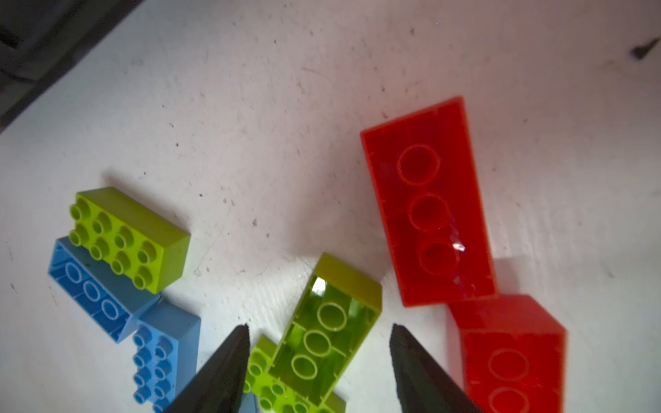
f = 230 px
- If the frame were rotated by two half-turns, where would the hollow-up red brick @ column 425, row 204 sit relative to the hollow-side-up lime brick @ column 324, row 343, right or left?
a. left
b. right
- b
- If the robot clears objects from left to right in the image, which does it pick first, the hollow-up red brick @ column 425, row 204 or the hollow-side-up lime brick @ column 324, row 343?
a. the hollow-side-up lime brick
b. the hollow-up red brick
- a
